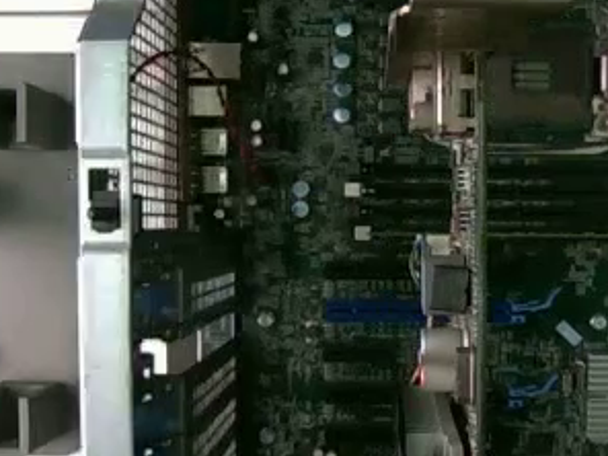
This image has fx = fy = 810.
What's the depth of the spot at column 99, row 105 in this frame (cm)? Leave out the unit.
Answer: 26.1
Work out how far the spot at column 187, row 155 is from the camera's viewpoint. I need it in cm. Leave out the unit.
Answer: 38.7
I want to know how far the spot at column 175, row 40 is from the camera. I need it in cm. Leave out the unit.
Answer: 36.9
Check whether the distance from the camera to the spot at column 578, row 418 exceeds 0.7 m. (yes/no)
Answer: No.
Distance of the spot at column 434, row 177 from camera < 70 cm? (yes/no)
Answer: Yes.
